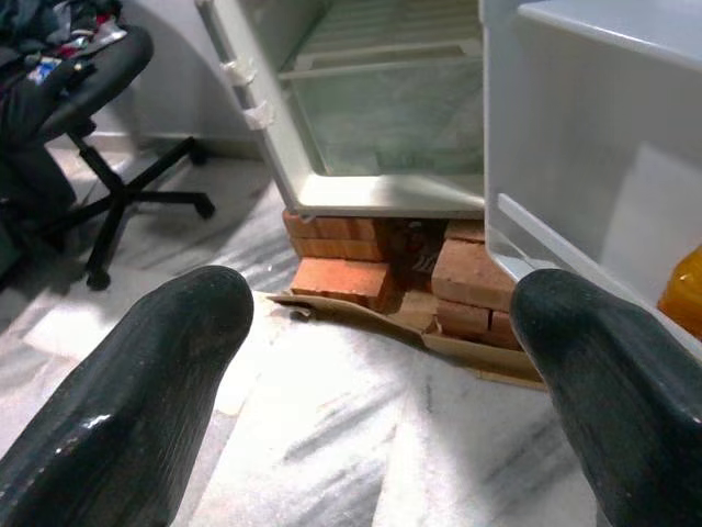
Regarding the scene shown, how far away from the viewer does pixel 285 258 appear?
113.6cm

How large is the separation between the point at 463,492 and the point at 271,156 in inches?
25.65

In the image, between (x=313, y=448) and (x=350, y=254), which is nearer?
(x=313, y=448)

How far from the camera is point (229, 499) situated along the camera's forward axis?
0.79m

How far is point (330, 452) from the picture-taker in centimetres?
80.4

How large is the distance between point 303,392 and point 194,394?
850 millimetres

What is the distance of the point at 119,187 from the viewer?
4.428 feet

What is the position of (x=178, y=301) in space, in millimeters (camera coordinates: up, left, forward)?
(-7, 31, 77)

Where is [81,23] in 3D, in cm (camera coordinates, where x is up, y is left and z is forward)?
(56.1, 63.6, 103.5)

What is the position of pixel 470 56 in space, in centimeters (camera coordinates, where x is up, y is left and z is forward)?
(29.5, -16.6, 63.2)

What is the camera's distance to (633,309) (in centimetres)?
7.1

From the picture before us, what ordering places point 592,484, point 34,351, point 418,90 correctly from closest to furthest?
point 592,484
point 418,90
point 34,351

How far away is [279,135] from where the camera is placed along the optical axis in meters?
0.79

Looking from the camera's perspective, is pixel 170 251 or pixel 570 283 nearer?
pixel 570 283

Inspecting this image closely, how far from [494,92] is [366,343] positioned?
593 millimetres

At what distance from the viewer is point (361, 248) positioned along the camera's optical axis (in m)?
0.95

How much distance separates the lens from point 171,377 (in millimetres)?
67

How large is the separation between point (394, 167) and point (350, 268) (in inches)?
9.60

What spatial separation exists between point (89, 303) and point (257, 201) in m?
0.54

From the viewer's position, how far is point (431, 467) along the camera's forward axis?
75.1 centimetres

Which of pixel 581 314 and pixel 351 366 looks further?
pixel 351 366

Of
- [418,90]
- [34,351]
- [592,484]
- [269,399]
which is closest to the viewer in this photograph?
[592,484]

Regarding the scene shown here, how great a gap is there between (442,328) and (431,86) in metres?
0.44
